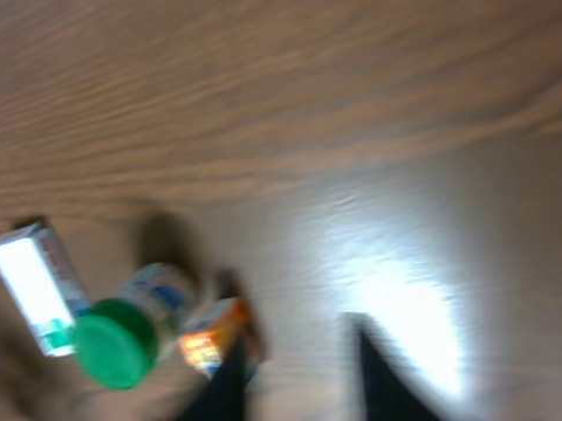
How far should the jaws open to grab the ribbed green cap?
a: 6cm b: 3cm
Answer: a
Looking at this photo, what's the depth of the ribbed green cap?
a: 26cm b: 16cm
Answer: a
